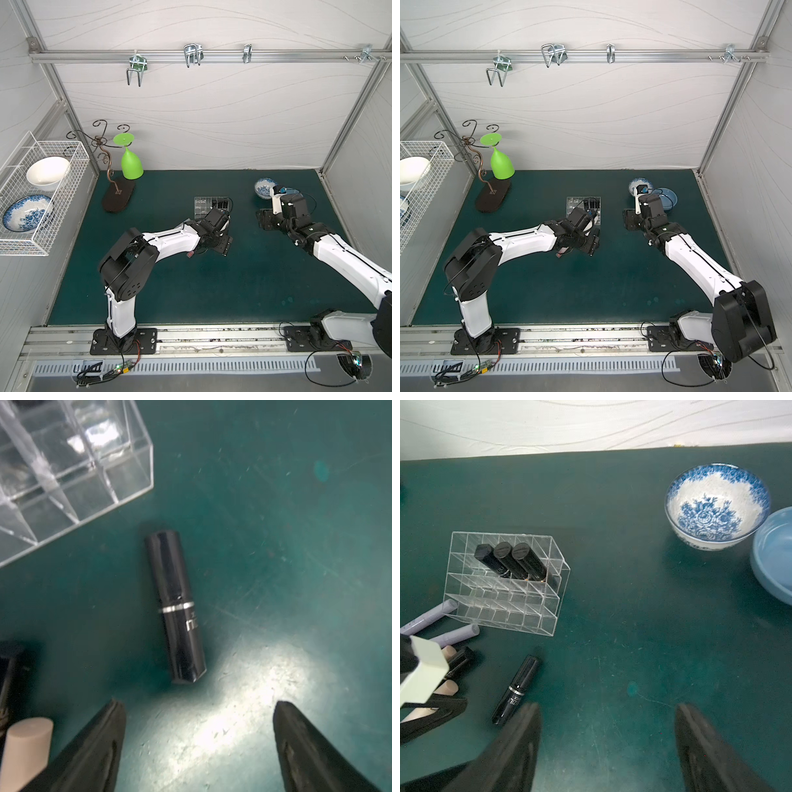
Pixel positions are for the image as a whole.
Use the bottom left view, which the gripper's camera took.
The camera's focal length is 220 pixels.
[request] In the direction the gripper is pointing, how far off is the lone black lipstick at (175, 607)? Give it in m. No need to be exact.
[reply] 0.04 m along the approach axis.
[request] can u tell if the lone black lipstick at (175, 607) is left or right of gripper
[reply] The lone black lipstick at (175, 607)? left.
